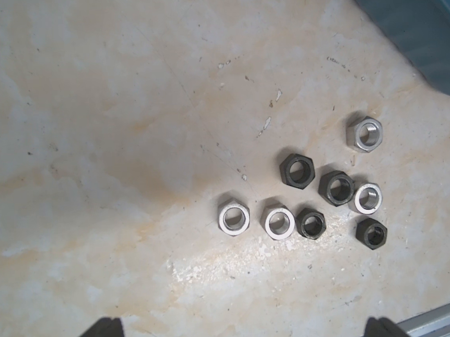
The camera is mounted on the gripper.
Would the small black nut @ x=309, y=222 survive a crop that discards everything to the left of the gripper?

yes

From the point of view of a person staring straight into this camera, is the bigger silver nut @ x=366, y=130 toward their left or right?

left

Ranking the objects by how close they appear to the image's bottom edge, closest first, does the small black nut @ x=309, y=222 rank above the bigger silver nut @ x=366, y=130?

yes

